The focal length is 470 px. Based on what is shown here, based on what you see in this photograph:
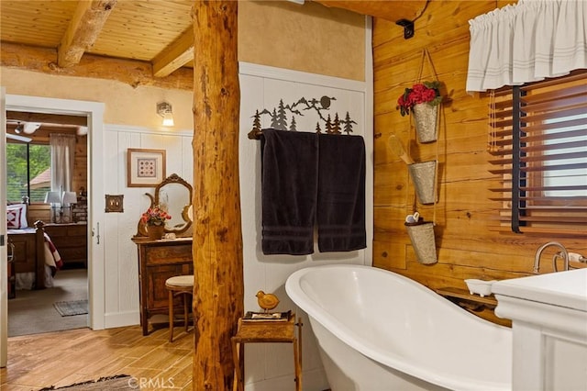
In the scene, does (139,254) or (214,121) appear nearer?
(214,121)

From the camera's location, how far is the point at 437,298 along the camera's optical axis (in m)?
2.57

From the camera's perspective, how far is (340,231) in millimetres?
3117

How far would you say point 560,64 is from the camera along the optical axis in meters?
2.20

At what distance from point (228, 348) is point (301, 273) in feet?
1.94

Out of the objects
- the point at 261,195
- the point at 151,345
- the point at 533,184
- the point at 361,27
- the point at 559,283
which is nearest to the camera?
the point at 559,283

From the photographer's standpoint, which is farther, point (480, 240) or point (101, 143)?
point (101, 143)

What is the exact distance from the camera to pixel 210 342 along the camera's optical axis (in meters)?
2.53

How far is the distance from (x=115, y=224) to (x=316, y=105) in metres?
2.65

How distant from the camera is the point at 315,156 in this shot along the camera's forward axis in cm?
301

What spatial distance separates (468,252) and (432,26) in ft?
4.71

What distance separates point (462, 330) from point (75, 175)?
825cm

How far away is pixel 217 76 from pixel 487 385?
197 cm

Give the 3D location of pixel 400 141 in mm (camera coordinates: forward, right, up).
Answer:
(3100, 707, 355)

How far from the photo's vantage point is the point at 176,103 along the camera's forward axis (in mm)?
5102

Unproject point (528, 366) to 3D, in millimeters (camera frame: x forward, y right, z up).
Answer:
(736, 369, -269)

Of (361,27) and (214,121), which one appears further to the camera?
(361,27)

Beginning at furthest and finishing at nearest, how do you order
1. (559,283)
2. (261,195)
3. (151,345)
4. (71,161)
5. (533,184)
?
(71,161)
(151,345)
(261,195)
(533,184)
(559,283)

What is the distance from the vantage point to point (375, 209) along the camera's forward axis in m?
3.40

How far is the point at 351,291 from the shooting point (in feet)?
9.73

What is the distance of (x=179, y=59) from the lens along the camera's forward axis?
4.33 m

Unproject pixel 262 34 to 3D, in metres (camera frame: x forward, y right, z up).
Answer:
(3.00, -0.20, 1.03)

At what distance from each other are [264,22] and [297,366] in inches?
82.4
